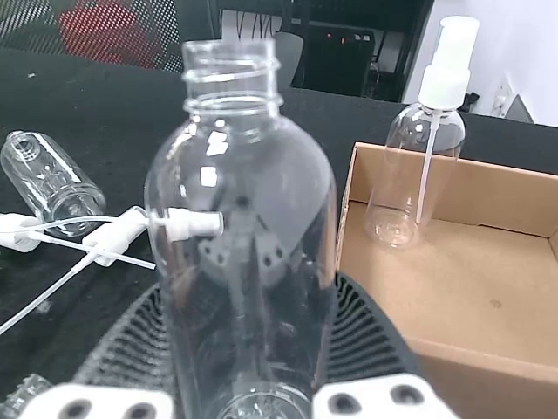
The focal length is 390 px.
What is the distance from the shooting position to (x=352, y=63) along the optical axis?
4.976ft

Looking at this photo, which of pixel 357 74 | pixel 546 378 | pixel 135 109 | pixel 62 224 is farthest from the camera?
pixel 357 74

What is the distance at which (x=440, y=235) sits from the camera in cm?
31.2

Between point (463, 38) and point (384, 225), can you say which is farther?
point (384, 225)

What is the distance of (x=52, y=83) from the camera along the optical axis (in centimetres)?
44.4

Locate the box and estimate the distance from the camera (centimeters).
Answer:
(462, 263), 29.4 centimeters

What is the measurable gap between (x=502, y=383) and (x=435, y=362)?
3.5 cm

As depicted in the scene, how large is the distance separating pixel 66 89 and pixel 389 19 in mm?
1582

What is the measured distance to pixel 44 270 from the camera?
0.241m

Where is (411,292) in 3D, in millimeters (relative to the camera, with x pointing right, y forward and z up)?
(94, 270, -60)

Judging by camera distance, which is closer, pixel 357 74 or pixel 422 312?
pixel 422 312

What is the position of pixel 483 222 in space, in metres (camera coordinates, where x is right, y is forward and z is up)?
(0.172, 0.326, -0.014)

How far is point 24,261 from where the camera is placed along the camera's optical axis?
0.250 m

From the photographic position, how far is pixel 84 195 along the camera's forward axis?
267mm

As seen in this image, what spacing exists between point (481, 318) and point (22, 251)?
30.1cm

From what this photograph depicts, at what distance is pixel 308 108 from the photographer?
1.513 ft

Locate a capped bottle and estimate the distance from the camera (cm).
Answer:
[418,167], 27.2 cm

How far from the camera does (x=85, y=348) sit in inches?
8.32

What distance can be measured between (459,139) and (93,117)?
33.7 centimetres
